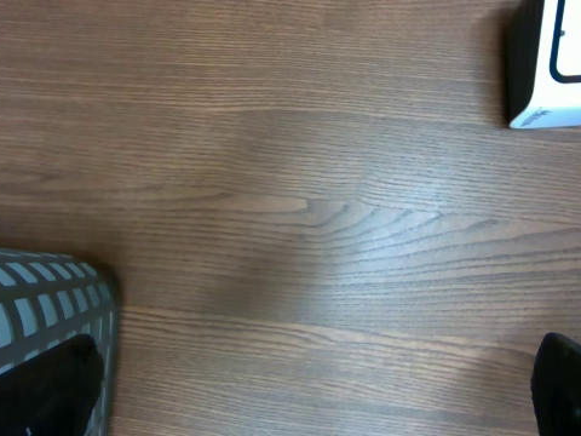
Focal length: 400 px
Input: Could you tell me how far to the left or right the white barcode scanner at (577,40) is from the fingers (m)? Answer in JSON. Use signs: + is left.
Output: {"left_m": -0.227}
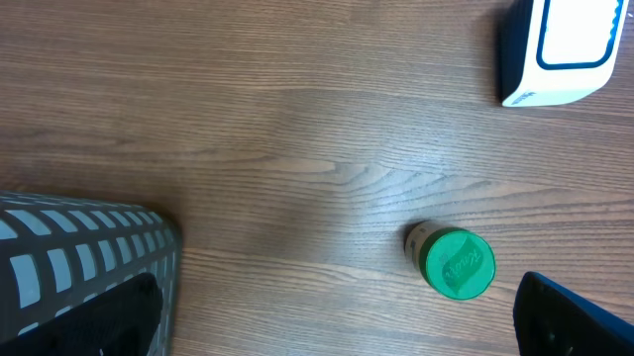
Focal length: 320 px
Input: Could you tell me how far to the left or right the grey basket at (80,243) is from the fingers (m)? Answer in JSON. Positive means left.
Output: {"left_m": 0.148}
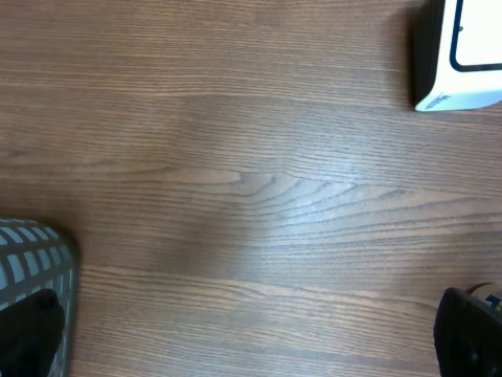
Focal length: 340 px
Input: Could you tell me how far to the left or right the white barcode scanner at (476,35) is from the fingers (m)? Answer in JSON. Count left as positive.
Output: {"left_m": -0.229}
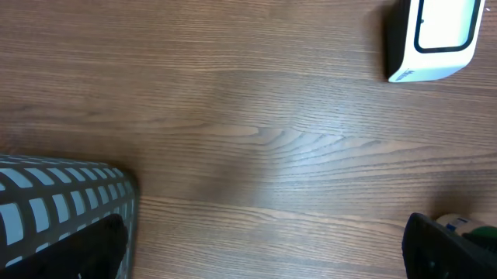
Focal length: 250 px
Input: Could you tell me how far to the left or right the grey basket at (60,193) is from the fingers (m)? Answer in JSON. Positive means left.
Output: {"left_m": 0.154}
